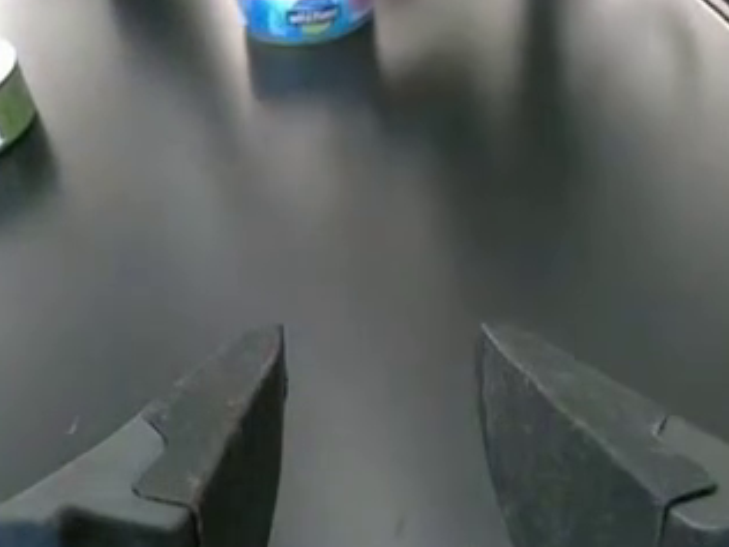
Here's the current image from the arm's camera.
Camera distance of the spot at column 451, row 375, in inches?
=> 9.9in or so.
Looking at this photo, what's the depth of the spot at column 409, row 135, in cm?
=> Depth: 34.9cm.
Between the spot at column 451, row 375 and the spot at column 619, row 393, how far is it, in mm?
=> It comes to 169mm.
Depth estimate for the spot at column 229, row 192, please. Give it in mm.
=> It's 327mm away.
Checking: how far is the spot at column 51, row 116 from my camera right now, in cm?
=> The spot at column 51, row 116 sits about 38.5cm away.
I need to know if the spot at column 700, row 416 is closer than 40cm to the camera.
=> yes
